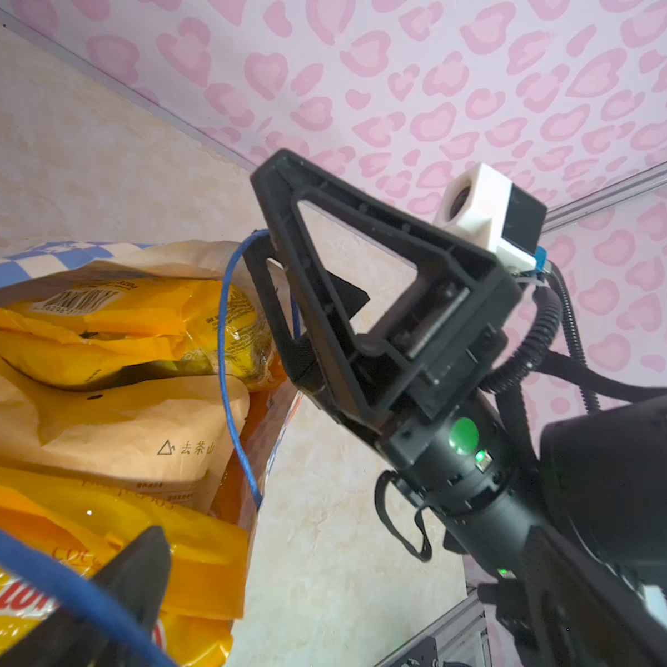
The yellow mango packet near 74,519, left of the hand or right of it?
Left.

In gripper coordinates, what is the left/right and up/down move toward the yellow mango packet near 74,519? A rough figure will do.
Left 0.12 meters; down 0.05 meters.

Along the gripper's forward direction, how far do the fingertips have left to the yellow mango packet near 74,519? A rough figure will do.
Around 0.05 meters.

